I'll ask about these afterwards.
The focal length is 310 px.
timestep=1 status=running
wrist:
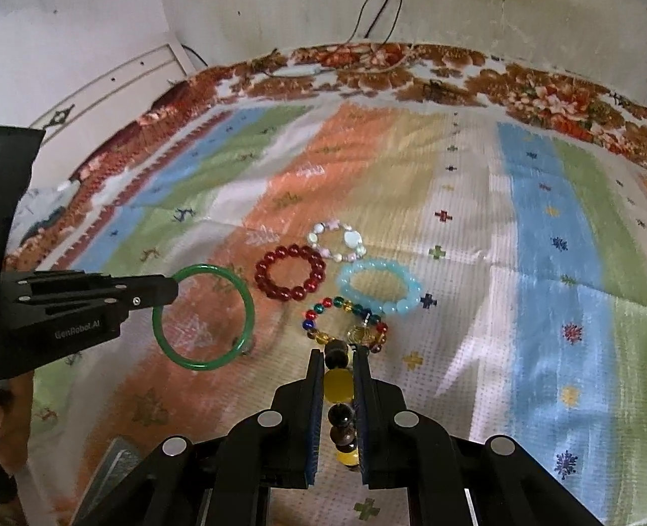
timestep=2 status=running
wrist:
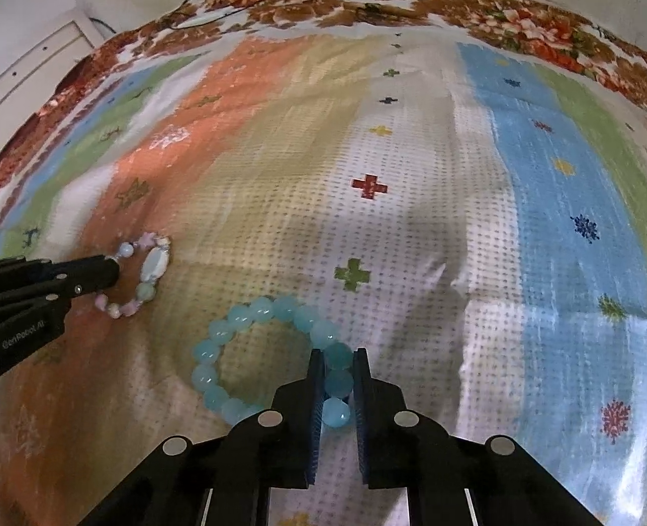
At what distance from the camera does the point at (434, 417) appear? 10.3 centimeters.
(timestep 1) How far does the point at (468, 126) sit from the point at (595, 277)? 36.1 centimeters.
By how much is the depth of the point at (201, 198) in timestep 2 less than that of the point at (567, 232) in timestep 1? 9.1 centimeters.
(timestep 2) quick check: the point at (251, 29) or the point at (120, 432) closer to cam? The point at (120, 432).
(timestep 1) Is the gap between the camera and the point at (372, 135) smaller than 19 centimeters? Nope.
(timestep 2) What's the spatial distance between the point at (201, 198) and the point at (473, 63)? 34.2 centimeters.
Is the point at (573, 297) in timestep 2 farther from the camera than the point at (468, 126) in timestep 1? Nope.
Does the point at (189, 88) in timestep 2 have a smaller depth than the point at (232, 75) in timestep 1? Yep.
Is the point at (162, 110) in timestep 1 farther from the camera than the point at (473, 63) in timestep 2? Yep.
